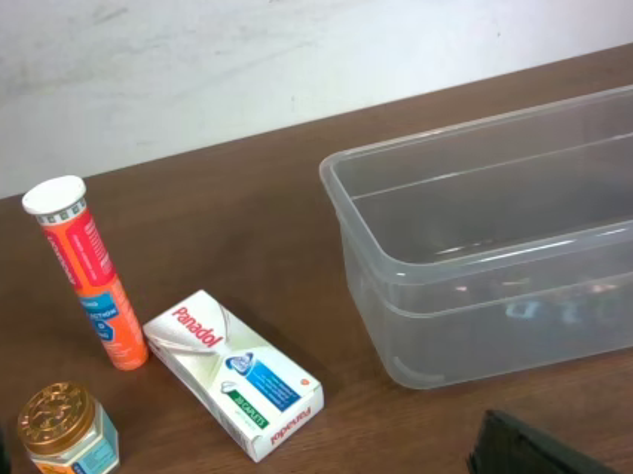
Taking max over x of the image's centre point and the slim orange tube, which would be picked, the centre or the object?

the centre

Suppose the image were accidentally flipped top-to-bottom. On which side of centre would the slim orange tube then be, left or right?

left

